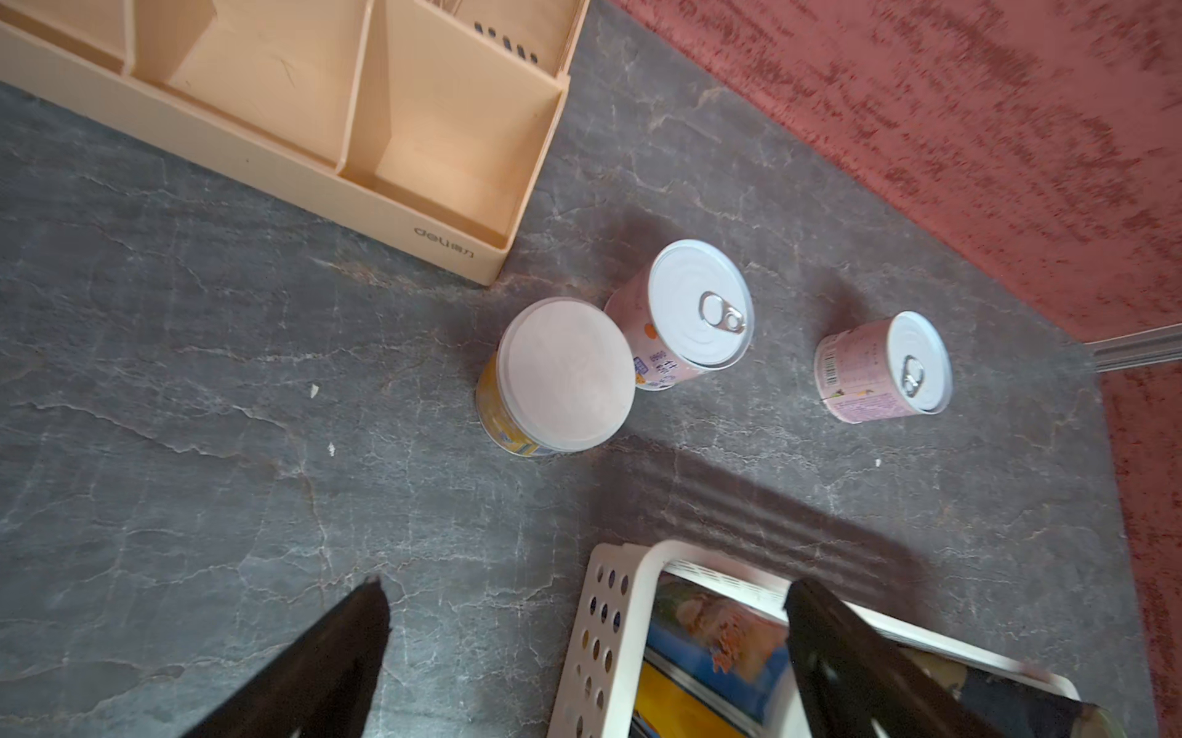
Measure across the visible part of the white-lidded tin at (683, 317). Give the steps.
Real size: about 6.9 cm
Edges: (657, 255), (707, 371)
Apparent size = sqrt((707 - 657)^2 + (371 - 255)^2) = 126 px
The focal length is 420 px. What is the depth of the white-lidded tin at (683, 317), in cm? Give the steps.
Distance from the camera = focal length * real size / apparent size = 420 * 6.9 / 126 = 23.0 cm
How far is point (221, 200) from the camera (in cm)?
21.2
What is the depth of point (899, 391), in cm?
30.2
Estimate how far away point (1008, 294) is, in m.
0.53
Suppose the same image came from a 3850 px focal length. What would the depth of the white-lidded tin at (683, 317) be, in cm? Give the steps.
Distance from the camera = focal length * real size / apparent size = 3850 * 6.9 / 126 = 210.8 cm
